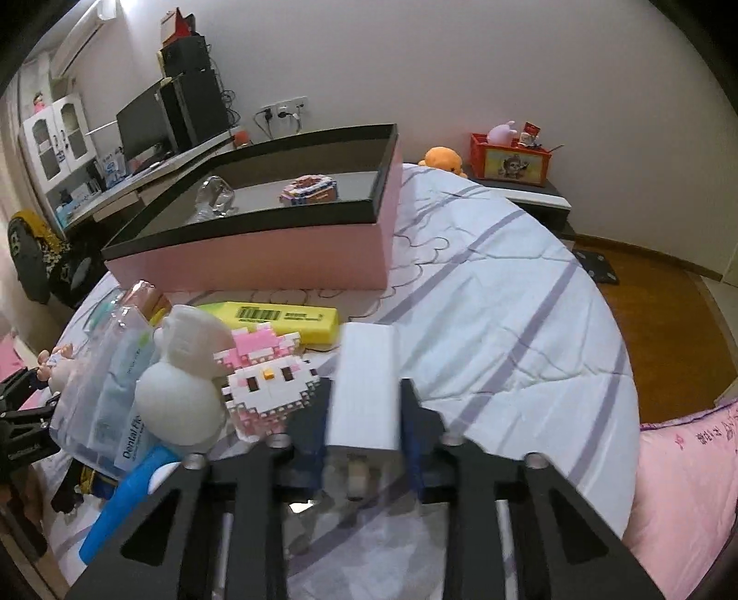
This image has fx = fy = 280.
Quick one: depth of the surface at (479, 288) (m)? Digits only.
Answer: 0.161
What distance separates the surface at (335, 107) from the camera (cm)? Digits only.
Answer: 103.1
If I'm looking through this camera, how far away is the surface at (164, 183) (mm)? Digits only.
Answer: 839
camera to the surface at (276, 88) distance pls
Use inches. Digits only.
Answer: 38.1
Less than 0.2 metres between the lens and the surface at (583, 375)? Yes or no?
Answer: yes
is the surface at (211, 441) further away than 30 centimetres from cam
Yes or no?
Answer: no
